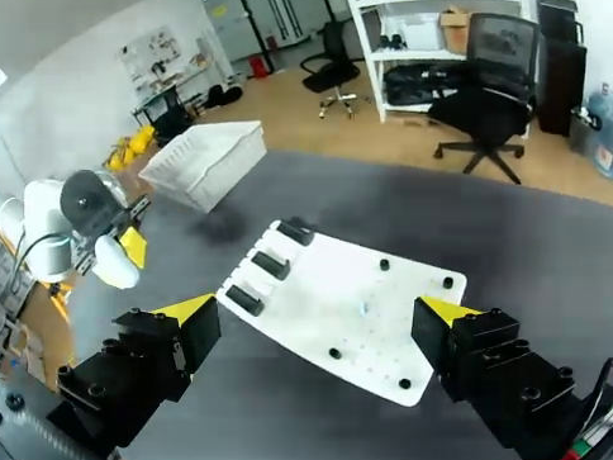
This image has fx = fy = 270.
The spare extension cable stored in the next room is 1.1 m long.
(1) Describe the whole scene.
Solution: A gripper with black jaws and yellow tips is held over a dark grey table, where a white board with black parts on it lies near a white basket. Another robot arm is visible on the left. Behind the table is a room with a light brown floor, black office chairs and a white shelf holding boxes.
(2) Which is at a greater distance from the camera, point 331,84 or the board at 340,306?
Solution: Point 331,84 sits farther back.
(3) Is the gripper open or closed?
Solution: The gripper is open, with a wide gap between its jaws.
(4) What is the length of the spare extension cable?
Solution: 1.1 m
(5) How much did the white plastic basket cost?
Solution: The photo can't show what the basket cost, so I can't tell.
